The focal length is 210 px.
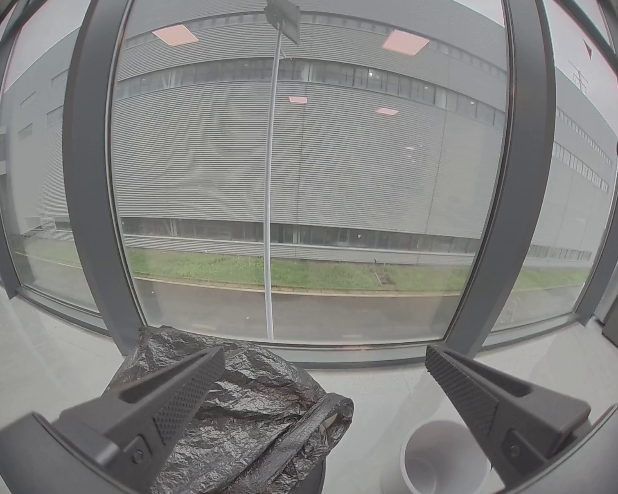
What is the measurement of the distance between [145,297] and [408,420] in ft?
3.562

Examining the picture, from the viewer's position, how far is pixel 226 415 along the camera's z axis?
0.204 meters

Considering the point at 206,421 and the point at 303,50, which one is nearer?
the point at 206,421

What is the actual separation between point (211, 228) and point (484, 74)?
1.057m

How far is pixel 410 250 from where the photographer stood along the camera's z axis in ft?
2.271

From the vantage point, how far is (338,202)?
2.048ft

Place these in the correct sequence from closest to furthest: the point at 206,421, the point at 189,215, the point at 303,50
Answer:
the point at 206,421
the point at 303,50
the point at 189,215

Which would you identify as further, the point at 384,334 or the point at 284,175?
the point at 384,334

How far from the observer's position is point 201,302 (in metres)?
0.762

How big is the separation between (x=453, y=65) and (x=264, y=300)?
1027mm

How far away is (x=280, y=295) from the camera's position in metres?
0.753

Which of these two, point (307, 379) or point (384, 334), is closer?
point (307, 379)

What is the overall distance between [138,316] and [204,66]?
3.124ft

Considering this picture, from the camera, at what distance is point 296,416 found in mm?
220

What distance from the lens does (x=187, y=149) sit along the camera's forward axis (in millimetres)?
552

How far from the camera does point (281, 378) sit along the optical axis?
0.247 meters

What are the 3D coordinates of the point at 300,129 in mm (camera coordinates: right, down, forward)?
(-27, -322, 540)

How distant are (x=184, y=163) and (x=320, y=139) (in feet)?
1.345

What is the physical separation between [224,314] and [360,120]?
32.20 inches

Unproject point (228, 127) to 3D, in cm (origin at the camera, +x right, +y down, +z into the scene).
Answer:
(-23.0, -33.4, 53.2)

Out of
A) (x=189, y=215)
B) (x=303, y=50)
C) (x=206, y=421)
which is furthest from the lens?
(x=189, y=215)

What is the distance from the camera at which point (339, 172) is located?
0.589 meters

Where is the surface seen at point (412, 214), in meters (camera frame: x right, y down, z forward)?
(0.335, -0.105, 0.640)
